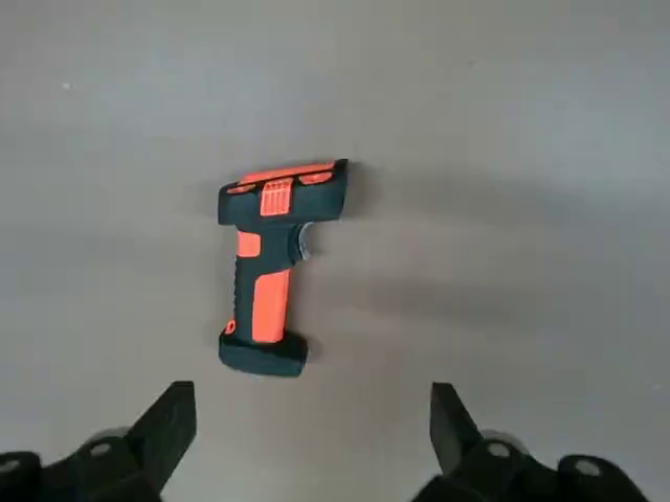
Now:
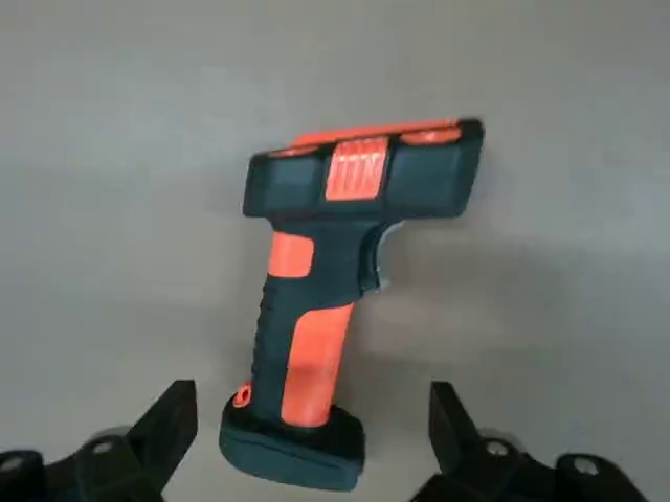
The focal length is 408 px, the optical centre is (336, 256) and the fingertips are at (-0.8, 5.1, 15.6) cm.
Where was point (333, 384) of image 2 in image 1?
[283, 317]
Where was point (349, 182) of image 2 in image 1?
[272, 205]
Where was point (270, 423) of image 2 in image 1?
[247, 341]
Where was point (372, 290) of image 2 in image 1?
[300, 260]
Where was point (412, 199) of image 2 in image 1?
[307, 213]
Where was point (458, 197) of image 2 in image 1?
[334, 209]
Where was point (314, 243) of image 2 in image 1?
[261, 237]
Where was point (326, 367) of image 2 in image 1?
[277, 308]
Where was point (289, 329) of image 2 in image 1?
[251, 287]
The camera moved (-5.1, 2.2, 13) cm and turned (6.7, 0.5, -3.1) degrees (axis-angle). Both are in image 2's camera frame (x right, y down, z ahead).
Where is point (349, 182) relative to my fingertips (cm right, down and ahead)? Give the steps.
Same point in image 1: (272, 205)
Lens distortion: small
Without the rotation = (272, 205) rotated by (-6.7, -0.5, 3.1) degrees = (270, 249)
Disparity in x = 270 - 349 = -79 px
Pixels from centre = 270 - 336 = -66 px
Depth = (focal length * move right - pixels from centre * move ahead) / disparity = (408 * (-5.1) - (-66) * 13) / (-79) = (-2080.8 - (-858)) / (-79) = -1222.8 / (-79) = 15.5 cm
Right of the camera = (x - centre x) * depth / focal length = (349 - 336) * 15.5 / 408 = 0.5 cm
Down from the camera = (y - centre y) * depth / focal length = (182 - 256) * 15.5 / 408 = -2.8 cm
Offset = (right, down, depth) - fingertips = (0.5, -2.8, 15.5) - (-0.8, 5.1, 15.6) = (1.3, -7.9, -0.1) cm
Between the fingers? no
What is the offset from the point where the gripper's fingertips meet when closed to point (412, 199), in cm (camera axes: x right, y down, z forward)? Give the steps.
Same point in image 1: (307, 213)
Lens distortion: small
Without the rotation = (307, 213) rotated by (-6.7, -0.5, 3.1) degrees = (305, 259)
Disparity in x = 305 - 412 = -107 px
Pixels from centre = 305 - 336 = -31 px
Depth = (focal length * move right - pixels from centre * move ahead) / disparity = (408 * (-5.1) - (-31) * 13) / (-107) = (-2080.8 - (-403)) / (-107) = -1677.8 / (-107) = 15.7 cm
Right of the camera = (x - centre x) * depth / focal length = (412 - 336) * 15.7 / 408 = 2.9 cm
Down from the camera = (y - centre y) * depth / focal length = (199 - 256) * 15.7 / 408 = -2.2 cm
Offset = (right, down, depth) - fingertips = (2.9, -2.2, 15.7) - (-0.8, 5.1, 15.6) = (3.7, -7.3, 0.1) cm
Between the fingers? no
